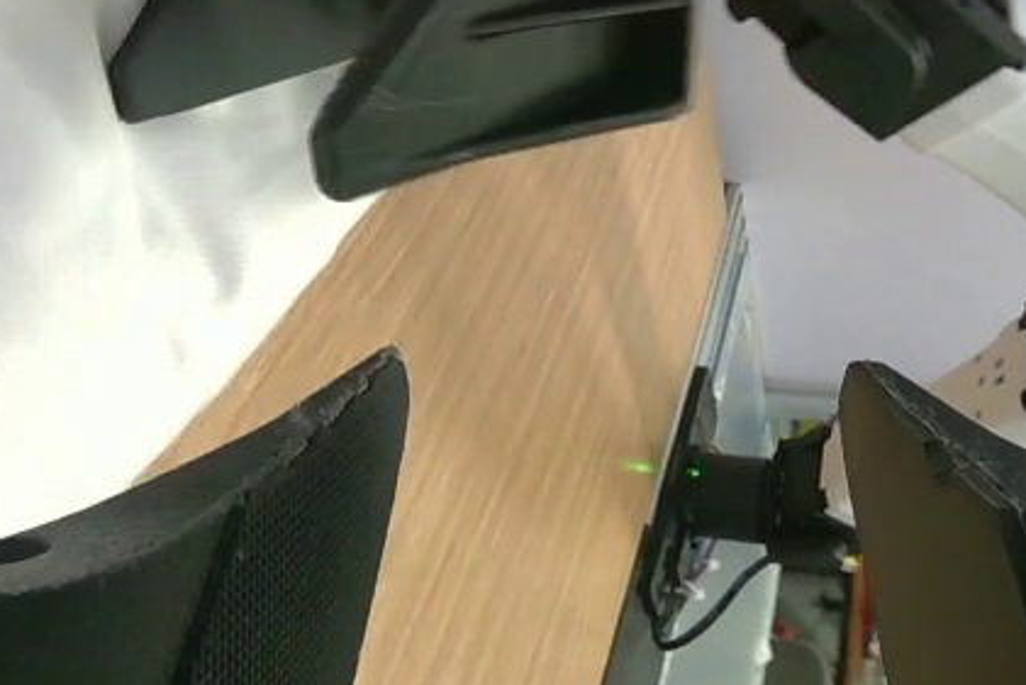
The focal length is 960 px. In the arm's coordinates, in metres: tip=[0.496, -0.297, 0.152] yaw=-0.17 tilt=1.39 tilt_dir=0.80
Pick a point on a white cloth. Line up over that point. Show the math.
White cloth: at (76, 271)
Where the gripper would land: (122, 355)
Offset right in the image ≈ -0.014 m
Offset up in the image ≈ 0.015 m
Image right, in the arm's axes = (cos(yaw), sin(yaw)) = (cos(-0.17), sin(-0.17)) = (0.986, -0.169)
Image up, in the arm's axes = (-sin(yaw), cos(yaw)) = (0.169, 0.986)
Move = offset right * image right + offset up * image up = -0.014 * (0.986, -0.169) + 0.015 * (0.169, 0.986) = (-0.011, 0.017) m
Goal = tip + move = (0.496, -0.297) + (-0.011, 0.017) = (0.485, -0.280) m
Distance to move = sqrt((-0.011)^2 + 0.017^2) = 0.02025 m
Lined up before moving (within 0.02 m)? 0.02025 >= 0.02, so no
